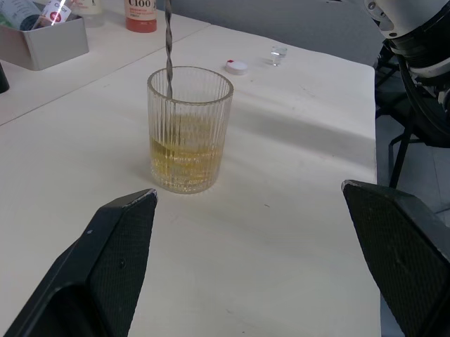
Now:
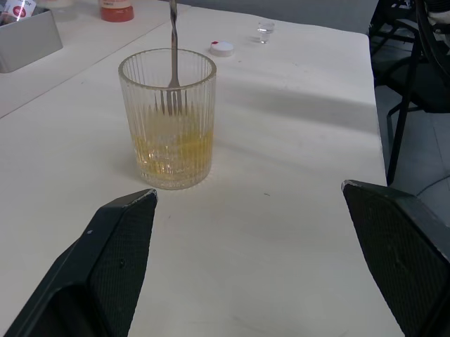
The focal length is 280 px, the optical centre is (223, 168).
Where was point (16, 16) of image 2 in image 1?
[52, 20]
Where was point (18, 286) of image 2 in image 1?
[38, 264]
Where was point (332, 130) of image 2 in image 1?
[332, 154]
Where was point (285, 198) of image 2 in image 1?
[283, 212]
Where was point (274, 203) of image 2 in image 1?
[273, 215]
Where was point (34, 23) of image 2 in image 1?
[67, 28]
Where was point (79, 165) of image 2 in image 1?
[97, 162]
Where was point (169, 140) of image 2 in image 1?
[184, 148]
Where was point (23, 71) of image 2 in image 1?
[51, 70]
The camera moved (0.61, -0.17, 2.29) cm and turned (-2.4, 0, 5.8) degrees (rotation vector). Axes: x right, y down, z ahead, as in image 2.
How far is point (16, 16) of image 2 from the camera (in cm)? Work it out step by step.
Same point in image 1: (52, 20)
Lens distortion: small
Without the rotation = (52, 20) rotated by (2.4, 0, -5.8) degrees = (33, 23)
Shift in x = 33 - 16 = 17 px
Pixels from centre = 33 - 223 = -190 px
Depth = (focal length × move right - pixels from centre × move ahead) / shift = (280 × 0.61 - (-190) × 2.29) / 17 = (170.8 - (-435.1)) / 17 = 605.9 / 17 = 35.6 cm
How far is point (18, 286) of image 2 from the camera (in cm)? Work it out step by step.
Same point in image 1: (38, 264)
Lens distortion: small
Without the rotation = (38, 264) rotated by (2.4, 0, -5.8) degrees = (51, 269)
Shift in x = 51 - 18 = 33 px
Pixels from centre = 51 - 223 = -172 px
Depth = (focal length × move right - pixels from centre × move ahead) / shift = (280 × 0.61 - (-172) × 2.29) / 33 = (170.8 - (-393.88)) / 33 = 564.68 / 33 = 17.1 cm
